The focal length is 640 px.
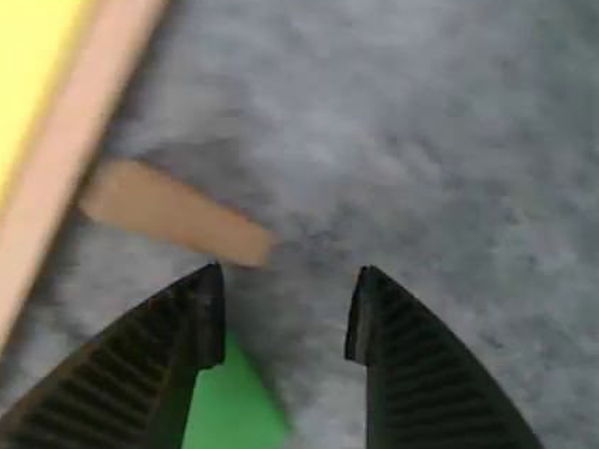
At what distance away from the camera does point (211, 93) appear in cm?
12.3

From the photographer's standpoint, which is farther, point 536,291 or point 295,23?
point 536,291

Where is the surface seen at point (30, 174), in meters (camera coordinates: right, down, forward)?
(-0.048, -0.009, 0.112)

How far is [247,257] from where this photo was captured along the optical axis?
13.1cm

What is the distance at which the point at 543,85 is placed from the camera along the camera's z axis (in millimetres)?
132

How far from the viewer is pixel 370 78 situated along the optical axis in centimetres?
12.6

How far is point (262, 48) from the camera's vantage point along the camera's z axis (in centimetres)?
12.2

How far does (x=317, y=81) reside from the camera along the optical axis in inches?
4.91

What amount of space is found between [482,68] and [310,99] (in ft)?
0.12

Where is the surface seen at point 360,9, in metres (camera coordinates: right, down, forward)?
(0.012, -0.042, 0.122)

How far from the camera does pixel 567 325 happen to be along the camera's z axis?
149mm

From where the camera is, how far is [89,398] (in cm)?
9.0

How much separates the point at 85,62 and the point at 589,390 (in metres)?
0.13

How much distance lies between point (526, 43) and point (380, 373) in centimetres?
7.4

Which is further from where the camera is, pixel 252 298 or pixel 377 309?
pixel 252 298

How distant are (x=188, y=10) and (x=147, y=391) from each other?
0.07 meters

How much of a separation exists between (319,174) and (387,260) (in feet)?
0.08

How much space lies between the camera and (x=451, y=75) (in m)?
0.13

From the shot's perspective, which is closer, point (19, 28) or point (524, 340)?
point (19, 28)

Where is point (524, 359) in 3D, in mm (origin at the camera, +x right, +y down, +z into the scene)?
(51, 30, 149)
